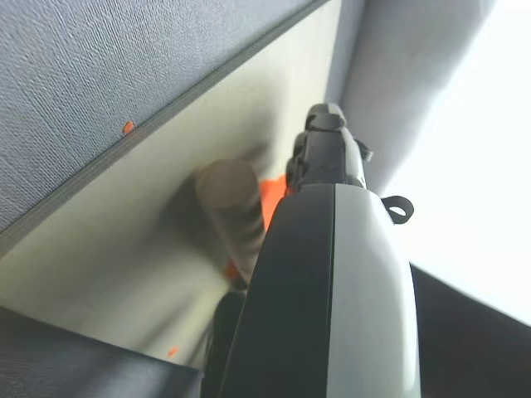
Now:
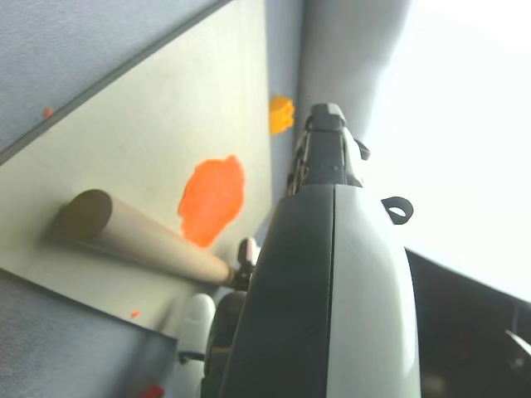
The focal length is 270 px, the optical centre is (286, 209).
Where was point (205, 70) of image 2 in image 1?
[281, 83]
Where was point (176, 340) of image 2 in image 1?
[198, 371]
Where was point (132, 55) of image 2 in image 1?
[220, 63]
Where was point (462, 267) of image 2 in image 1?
[490, 296]
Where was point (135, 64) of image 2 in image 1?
[224, 74]
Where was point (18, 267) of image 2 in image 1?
[68, 320]
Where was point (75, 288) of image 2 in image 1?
[122, 335]
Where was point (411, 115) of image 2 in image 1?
[462, 140]
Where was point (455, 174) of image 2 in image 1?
[499, 203]
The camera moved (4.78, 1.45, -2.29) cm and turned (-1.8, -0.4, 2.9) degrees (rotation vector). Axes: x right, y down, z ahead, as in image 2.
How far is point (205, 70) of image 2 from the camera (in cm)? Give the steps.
Same point in image 1: (281, 83)
Lens distortion: small
Corrected for the turn = (281, 83) rotated by (1.8, 0.4, -2.9) degrees = (276, 73)
Shift in x = 276 − 205 = 71 px
Pixels from centre = 276 − 286 = -10 px
Depth = (focal length × move right − pixels from centre × move ahead) ÷ shift = (270 × 4.78 − (-10) × (-2.29)) ÷ 71 = (1290.6 − 22.9) ÷ 71 = 1267.7 ÷ 71 = 17.9 cm
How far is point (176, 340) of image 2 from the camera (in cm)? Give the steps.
Same point in image 1: (198, 371)
Lens distortion: small
Corrected for the turn = (198, 371) rotated by (1.8, 0.4, -2.9) degrees = (210, 363)
Shift in x = 210 − 176 = 34 px
Pixels from centre = 210 − 286 = -76 px
Depth = (focal length × move right − pixels from centre × move ahead) ÷ shift = (270 × 4.78 − (-76) × (-2.29)) ÷ 34 = (1290.6 − 174.04) ÷ 34 = 1116.56 ÷ 34 = 32.8 cm
